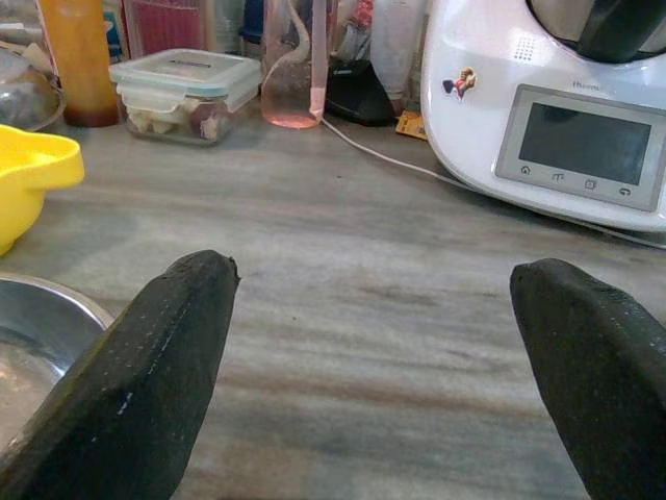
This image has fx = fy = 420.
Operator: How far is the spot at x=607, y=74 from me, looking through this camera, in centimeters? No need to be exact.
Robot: roughly 36 centimeters
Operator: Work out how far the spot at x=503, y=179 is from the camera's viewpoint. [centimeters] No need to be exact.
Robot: roughly 35 centimeters
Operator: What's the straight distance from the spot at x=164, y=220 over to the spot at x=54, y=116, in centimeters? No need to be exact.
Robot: roughly 17 centimeters
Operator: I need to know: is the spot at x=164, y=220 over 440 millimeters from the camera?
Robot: no
